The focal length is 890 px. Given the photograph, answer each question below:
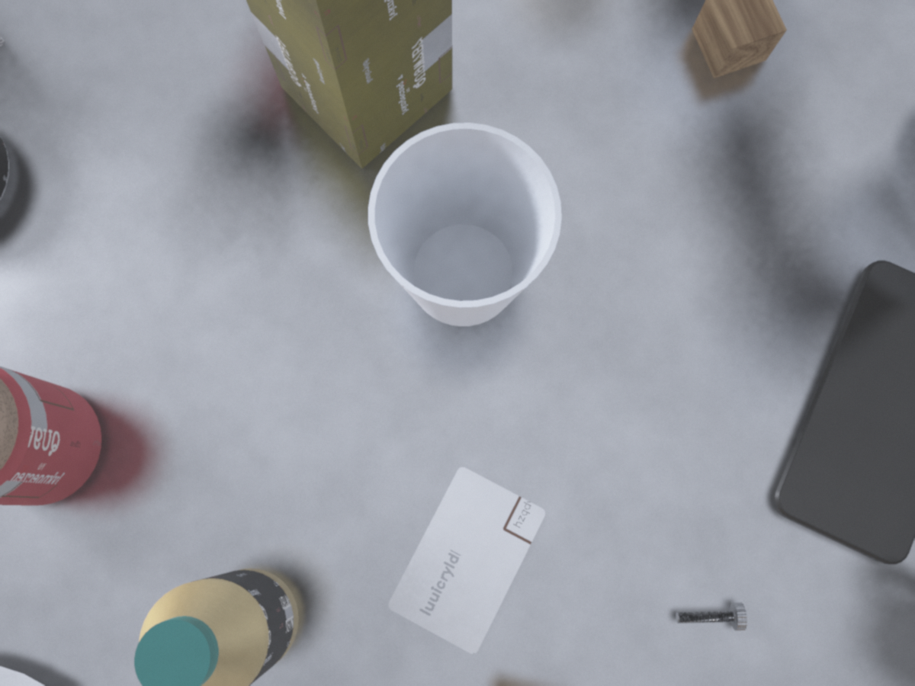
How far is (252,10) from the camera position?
45.2 cm

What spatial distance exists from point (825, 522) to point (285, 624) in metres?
0.29

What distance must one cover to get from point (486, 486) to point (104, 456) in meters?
0.21

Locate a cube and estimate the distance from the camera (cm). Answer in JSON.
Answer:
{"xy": [737, 33], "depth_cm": 50.7}

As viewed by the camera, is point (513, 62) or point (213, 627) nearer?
point (213, 627)

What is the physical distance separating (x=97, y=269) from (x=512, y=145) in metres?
0.26

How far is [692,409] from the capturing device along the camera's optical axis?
501 mm

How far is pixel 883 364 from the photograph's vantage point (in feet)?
1.63

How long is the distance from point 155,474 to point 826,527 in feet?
1.21

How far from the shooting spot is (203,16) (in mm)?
547

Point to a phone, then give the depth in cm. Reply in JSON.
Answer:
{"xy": [861, 427], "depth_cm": 49.1}

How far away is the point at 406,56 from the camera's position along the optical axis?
1.494 feet

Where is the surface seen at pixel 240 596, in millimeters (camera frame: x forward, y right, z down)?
(393, -96, 112)

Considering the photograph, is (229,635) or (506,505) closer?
(229,635)

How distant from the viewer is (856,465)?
19.19 inches

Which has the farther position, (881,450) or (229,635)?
(881,450)

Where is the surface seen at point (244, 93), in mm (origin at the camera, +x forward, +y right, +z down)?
(537, -128, -151)

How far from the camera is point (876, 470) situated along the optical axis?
487 millimetres

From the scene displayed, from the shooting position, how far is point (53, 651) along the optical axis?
476 mm
